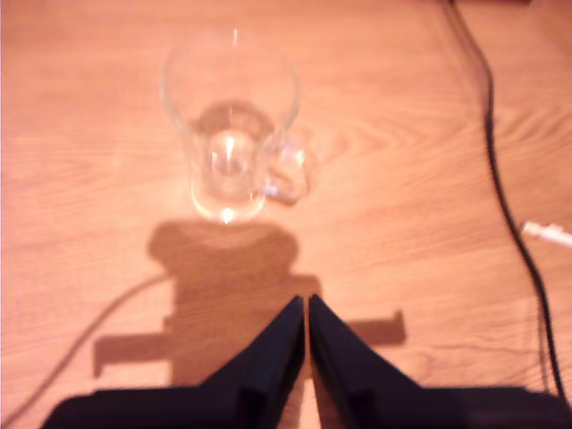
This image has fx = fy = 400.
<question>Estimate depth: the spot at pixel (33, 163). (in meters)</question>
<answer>~0.274 meters</answer>
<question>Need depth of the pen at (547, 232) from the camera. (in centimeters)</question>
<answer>~31.2 centimeters</answer>
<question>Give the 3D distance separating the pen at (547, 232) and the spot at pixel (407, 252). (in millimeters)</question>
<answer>~114 millimeters</answer>
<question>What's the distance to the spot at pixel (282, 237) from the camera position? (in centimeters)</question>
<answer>~28.4 centimeters</answer>
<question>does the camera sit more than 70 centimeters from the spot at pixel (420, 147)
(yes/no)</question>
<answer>No</answer>
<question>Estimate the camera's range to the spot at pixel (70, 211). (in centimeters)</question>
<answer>~26.7 centimeters</answer>
